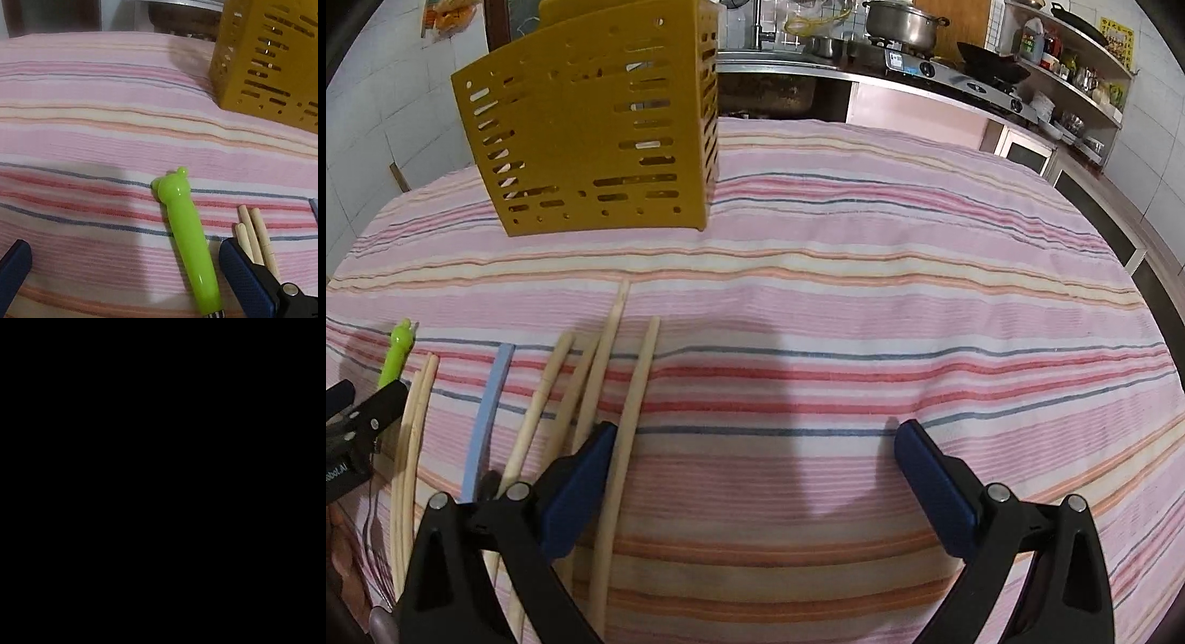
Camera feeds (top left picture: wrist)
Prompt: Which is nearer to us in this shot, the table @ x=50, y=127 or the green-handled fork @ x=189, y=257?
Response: The green-handled fork.

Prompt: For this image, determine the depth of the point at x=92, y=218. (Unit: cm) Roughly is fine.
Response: 11 centimetres.

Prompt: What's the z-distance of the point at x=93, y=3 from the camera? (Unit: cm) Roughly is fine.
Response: 113 centimetres.

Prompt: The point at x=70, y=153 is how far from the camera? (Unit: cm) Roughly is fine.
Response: 14 centimetres.

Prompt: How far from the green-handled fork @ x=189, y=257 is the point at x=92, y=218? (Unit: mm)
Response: 54 millimetres.

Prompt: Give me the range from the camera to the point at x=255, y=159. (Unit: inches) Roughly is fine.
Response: 6 inches.

